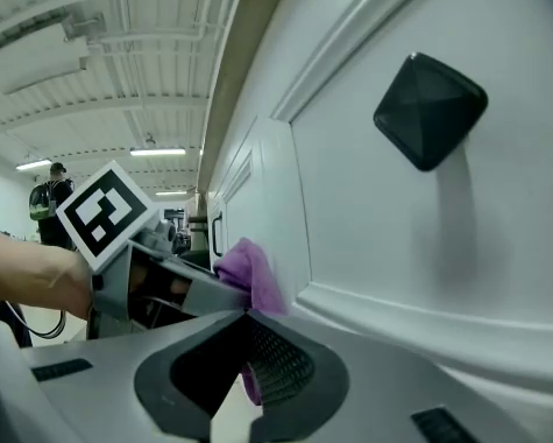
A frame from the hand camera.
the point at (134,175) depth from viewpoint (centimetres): 438.1
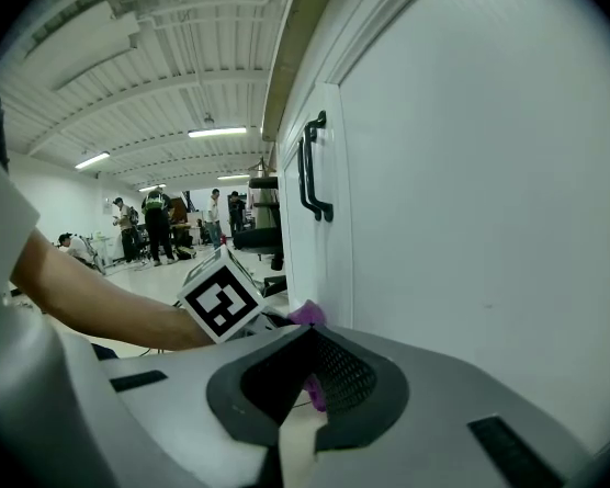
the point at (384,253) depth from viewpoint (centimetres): 11.1
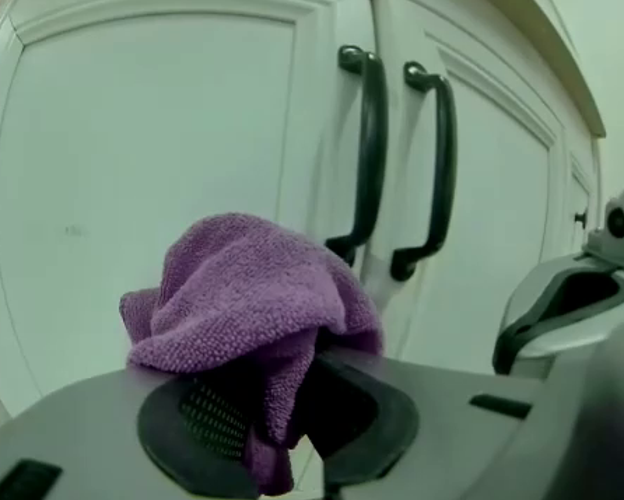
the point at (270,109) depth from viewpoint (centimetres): 8.7
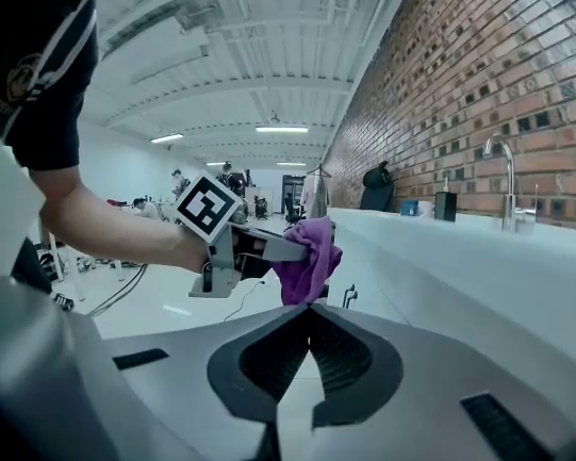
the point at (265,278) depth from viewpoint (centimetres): 175.6
